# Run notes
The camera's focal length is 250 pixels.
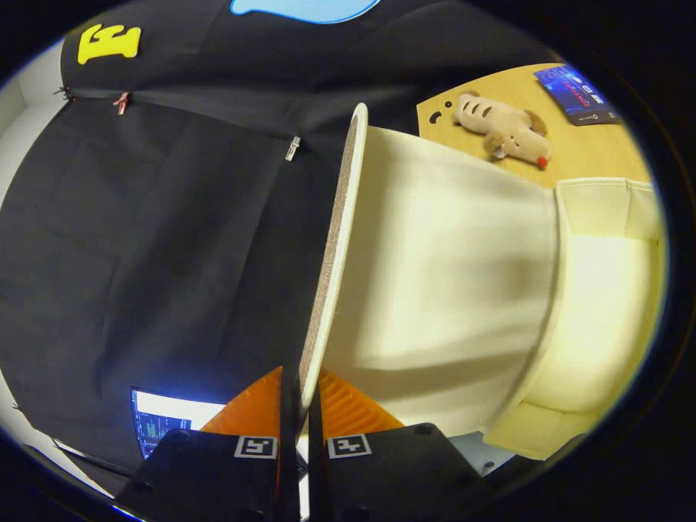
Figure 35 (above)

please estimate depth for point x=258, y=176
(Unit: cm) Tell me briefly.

Depth: 74.7 cm.

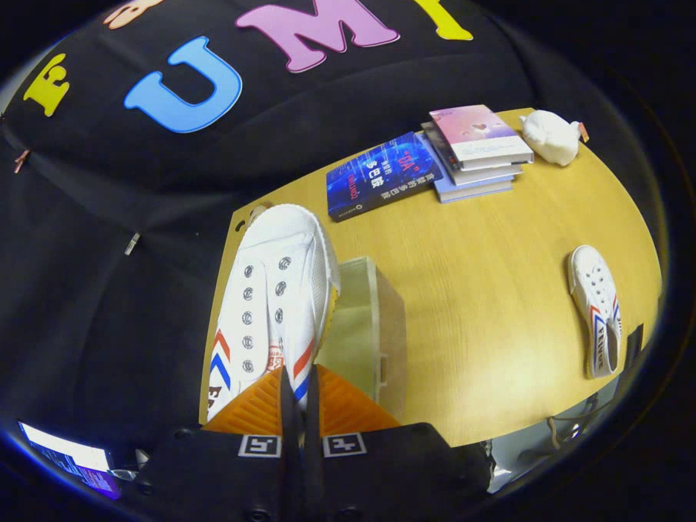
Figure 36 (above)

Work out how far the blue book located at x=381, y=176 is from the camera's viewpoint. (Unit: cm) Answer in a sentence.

I'd say 52.1 cm.

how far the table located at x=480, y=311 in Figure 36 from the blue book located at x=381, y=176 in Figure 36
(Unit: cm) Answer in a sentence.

It comes to 36.6 cm.

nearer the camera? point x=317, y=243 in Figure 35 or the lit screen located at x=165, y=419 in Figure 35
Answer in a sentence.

It's the lit screen located at x=165, y=419 in Figure 35.

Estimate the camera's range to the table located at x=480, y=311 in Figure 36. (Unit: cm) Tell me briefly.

34.8 cm, roughly.

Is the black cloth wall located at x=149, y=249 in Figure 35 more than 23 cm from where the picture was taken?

Yes.

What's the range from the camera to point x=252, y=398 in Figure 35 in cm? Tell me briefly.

Somewhere near 9.3 cm.

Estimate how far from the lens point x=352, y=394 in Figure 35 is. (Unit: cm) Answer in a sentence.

It's roughly 10.4 cm from the lens.

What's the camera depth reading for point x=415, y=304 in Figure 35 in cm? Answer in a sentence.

It's about 16.6 cm away.

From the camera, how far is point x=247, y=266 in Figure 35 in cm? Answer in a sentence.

It's roughly 73.0 cm from the lens.

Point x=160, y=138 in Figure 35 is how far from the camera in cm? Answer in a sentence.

It's roughly 57.1 cm from the lens.

